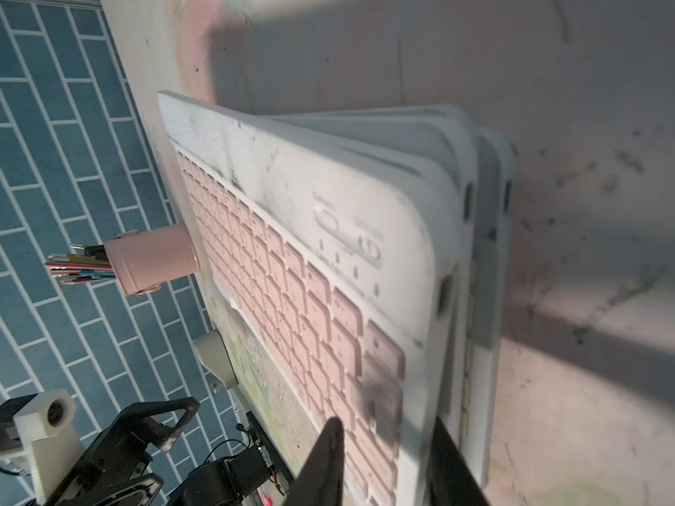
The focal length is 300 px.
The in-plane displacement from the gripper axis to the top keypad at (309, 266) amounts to 23 mm left and 39 mm up.
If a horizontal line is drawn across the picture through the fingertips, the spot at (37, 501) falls below it.
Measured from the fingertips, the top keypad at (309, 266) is 52 mm away.
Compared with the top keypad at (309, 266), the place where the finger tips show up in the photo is lower.
